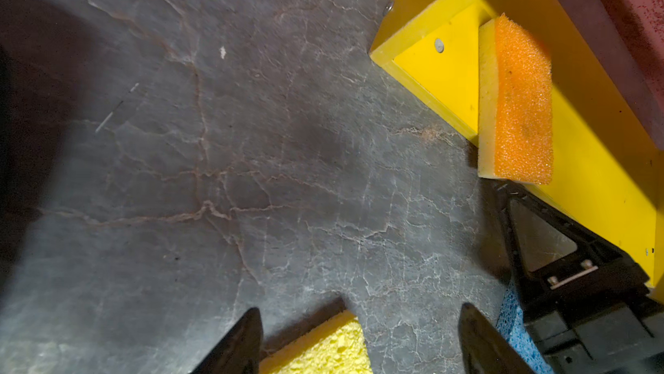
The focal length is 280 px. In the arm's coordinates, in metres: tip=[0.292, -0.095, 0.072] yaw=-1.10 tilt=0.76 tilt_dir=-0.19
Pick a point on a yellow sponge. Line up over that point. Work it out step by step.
Yellow sponge: pixel (324, 366)
Where the gripper would land: (297, 276)
Error right in the image ≈ 0.010 m
Error up in the image ≈ -0.039 m
Image right, in the arm's axes = (cos(yaw), sin(yaw)) = (cos(-1.10), sin(-1.10)) = (0.454, -0.891)
Image up, in the arm's axes = (-sin(yaw), cos(yaw)) = (0.891, 0.454)
Move = error right · image right + error up · image up = 0.010 · (0.454, -0.891) + (-0.039) · (0.891, 0.454) = (-0.030, -0.027) m
Target = tip + move = (0.292, -0.095) + (-0.030, -0.027) = (0.262, -0.122) m
Distance to move = √((-0.030)² + (-0.027)²) = 0.040 m
Lined up before moving (within 0.02 m)? 0.040 ≥ 0.02, so no
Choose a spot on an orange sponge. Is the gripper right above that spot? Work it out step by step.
Orange sponge: pixel (521, 107)
Where the gripper would land: (297, 276)
Error right in the image ≈ 0.164 m
Error up in the image ≈ 0.105 m
Image right, in the arm's axes = (cos(yaw), sin(yaw)) = (cos(-1.10), sin(-1.10)) = (0.454, -0.891)
Image up, in the arm's axes = (-sin(yaw), cos(yaw)) = (0.891, 0.454)
Move = error right · image right + error up · image up = 0.164 · (0.454, -0.891) + 0.105 · (0.891, 0.454) = (0.168, -0.098) m
Target = tip + move = (0.292, -0.095) + (0.168, -0.098) = (0.460, -0.193) m
Distance to move = √(0.168² + (-0.098)²) = 0.194 m
Lined up (within 0.02 m)? 0.194 ≥ 0.02, so no
